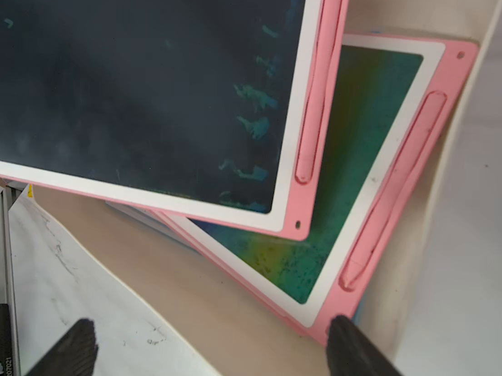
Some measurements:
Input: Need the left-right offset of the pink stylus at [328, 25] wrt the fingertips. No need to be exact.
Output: I'd say 65 mm to the right.
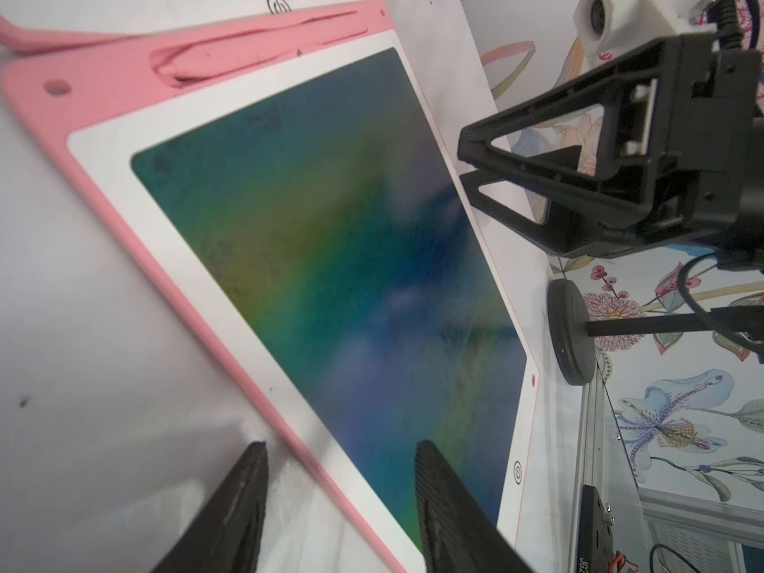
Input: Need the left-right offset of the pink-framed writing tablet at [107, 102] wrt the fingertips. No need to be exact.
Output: I'd say 61 mm to the left.
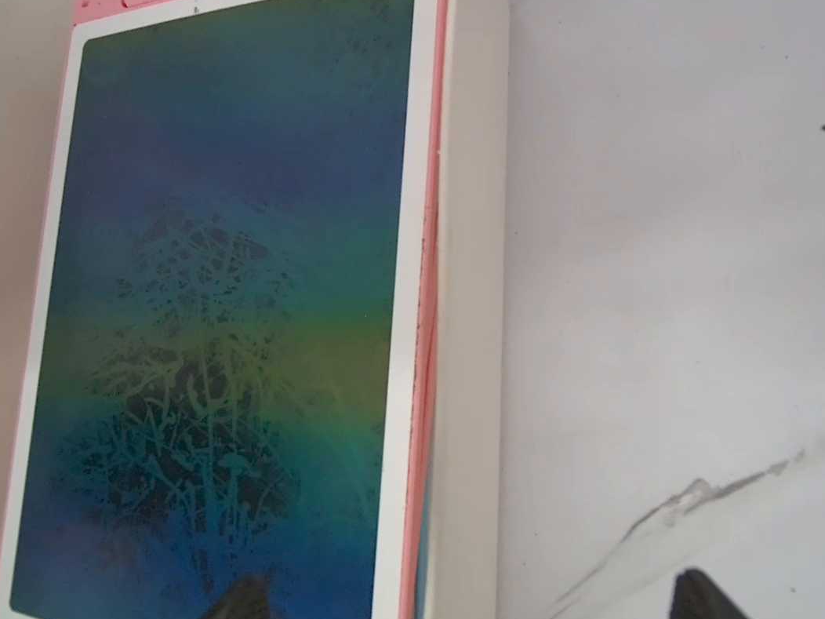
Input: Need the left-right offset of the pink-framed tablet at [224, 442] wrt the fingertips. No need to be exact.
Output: I'd say 86 mm to the left.
